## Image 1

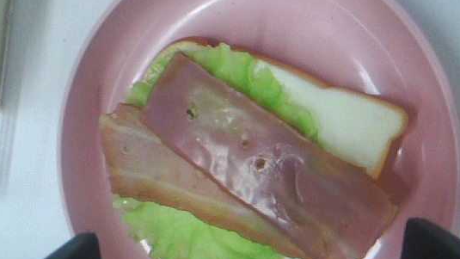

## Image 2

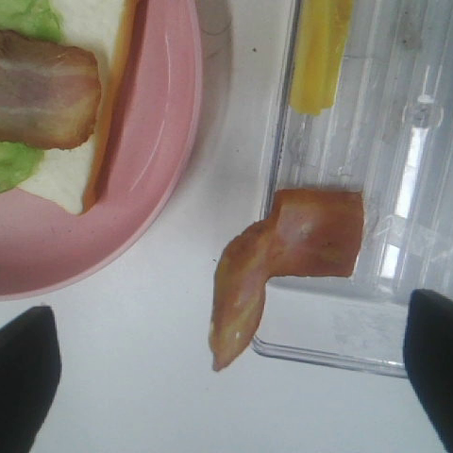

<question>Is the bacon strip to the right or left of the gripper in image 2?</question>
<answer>left</answer>
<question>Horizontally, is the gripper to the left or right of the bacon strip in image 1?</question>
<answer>left</answer>
